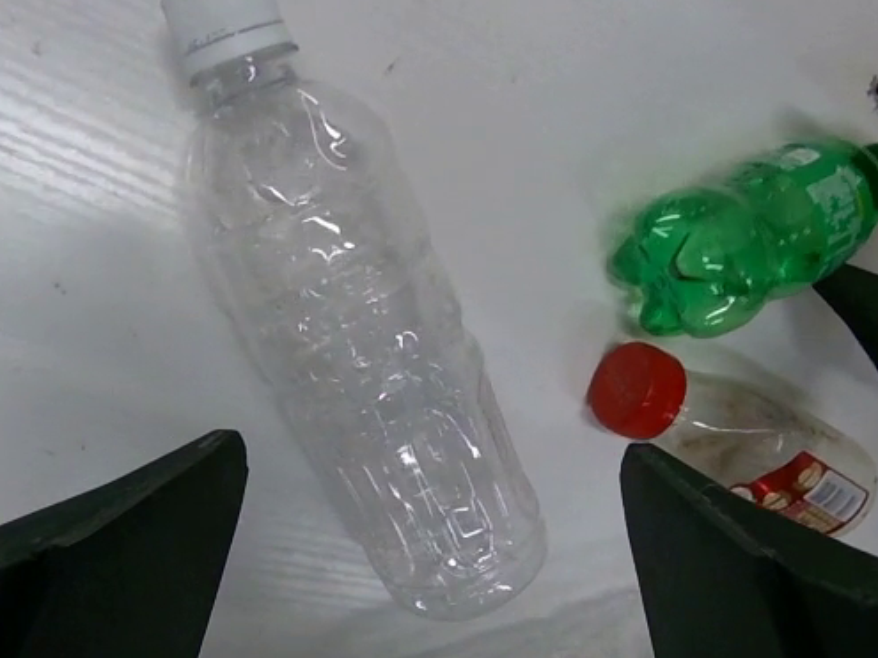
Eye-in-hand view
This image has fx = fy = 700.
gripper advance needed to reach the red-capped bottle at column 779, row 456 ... 9 cm
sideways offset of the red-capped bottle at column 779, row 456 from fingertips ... Right 15 cm
